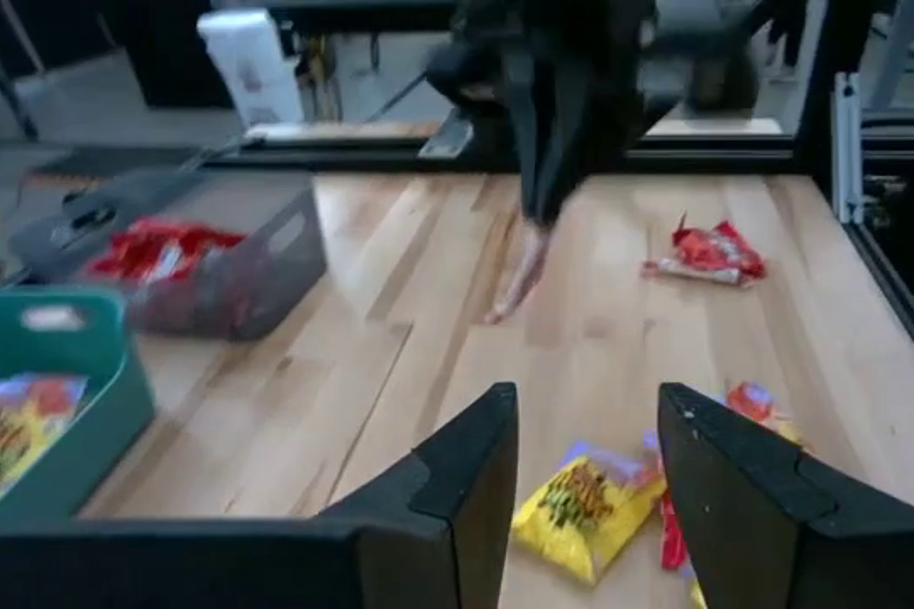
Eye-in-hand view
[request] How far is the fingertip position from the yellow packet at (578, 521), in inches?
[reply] 6.8 inches.
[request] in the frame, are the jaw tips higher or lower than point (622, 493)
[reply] Higher.
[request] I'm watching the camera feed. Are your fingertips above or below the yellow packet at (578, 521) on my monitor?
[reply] Above.
